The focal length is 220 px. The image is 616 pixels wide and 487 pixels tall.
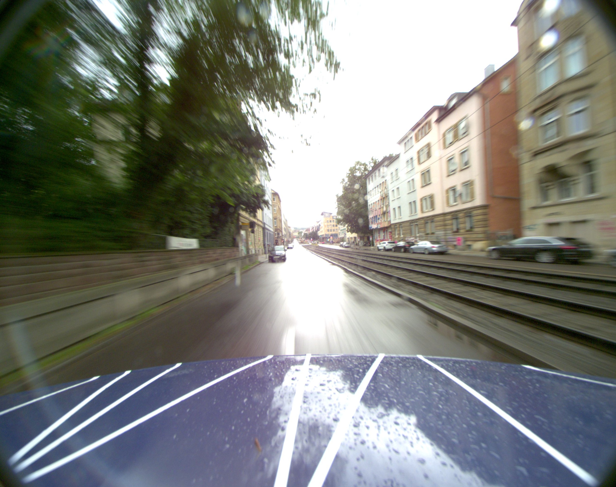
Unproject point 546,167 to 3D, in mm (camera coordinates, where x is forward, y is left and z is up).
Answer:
(14315, -15706, 5207)

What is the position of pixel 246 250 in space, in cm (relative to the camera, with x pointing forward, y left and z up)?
(2335, 682, -46)

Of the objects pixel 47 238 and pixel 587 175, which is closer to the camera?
pixel 47 238

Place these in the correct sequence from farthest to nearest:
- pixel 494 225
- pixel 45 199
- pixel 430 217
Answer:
pixel 430 217 > pixel 494 225 > pixel 45 199

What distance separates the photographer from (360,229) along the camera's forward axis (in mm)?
69099

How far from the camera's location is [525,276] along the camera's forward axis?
7.49 meters

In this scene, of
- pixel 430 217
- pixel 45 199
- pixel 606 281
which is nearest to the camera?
pixel 606 281

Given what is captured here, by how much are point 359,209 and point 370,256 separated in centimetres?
4218

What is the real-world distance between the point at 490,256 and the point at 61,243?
2099cm

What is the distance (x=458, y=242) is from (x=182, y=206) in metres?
25.5

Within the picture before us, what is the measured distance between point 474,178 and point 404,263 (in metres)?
15.6

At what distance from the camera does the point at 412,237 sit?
106ft

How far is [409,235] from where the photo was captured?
33.2 meters

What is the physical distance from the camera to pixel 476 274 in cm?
805

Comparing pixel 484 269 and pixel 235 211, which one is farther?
pixel 235 211

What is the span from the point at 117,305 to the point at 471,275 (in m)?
10.2

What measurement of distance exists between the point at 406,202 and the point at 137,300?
35.4 m

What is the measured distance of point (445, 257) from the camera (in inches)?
533

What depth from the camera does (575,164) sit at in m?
13.1

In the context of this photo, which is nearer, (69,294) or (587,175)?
(69,294)

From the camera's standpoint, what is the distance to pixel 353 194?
5414 cm

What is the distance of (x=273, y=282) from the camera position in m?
9.78

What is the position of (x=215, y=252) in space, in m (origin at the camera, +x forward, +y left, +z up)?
(14.22, 6.14, -0.43)
